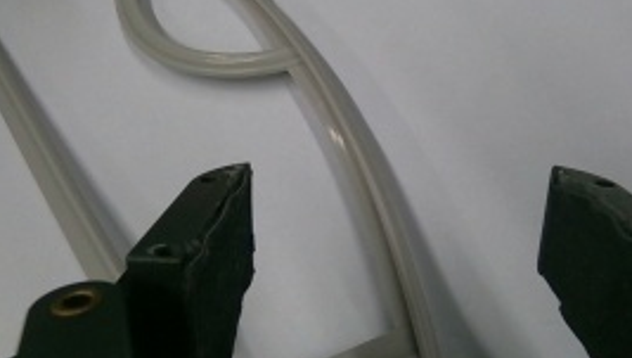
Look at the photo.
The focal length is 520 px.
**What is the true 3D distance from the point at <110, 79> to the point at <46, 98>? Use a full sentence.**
The vector from the point at <110, 79> to the point at <46, 98> has a length of 2.8 centimeters.

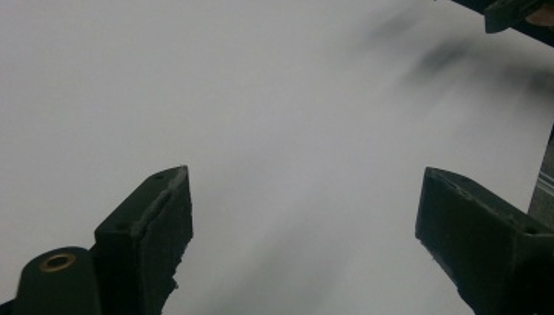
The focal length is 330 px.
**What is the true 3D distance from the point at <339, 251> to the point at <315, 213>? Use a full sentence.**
The vector from the point at <339, 251> to the point at <315, 213> has a length of 2.9 centimeters.

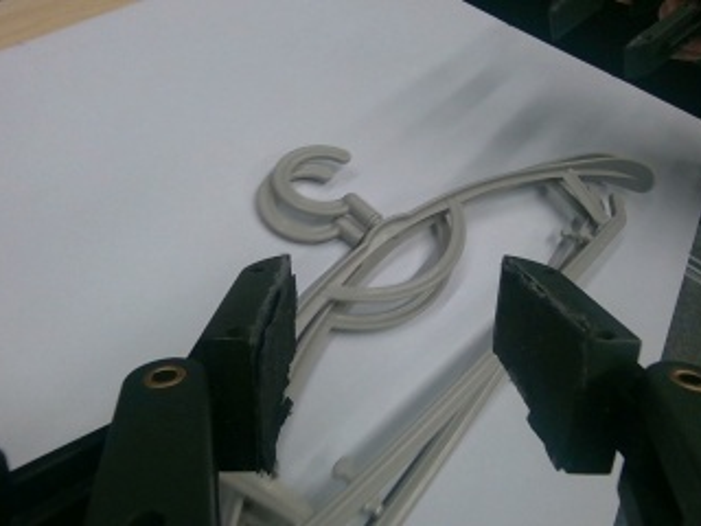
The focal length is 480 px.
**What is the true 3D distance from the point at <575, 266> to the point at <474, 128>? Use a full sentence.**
The vector from the point at <575, 266> to the point at <474, 128> has a length of 15.2 centimeters.

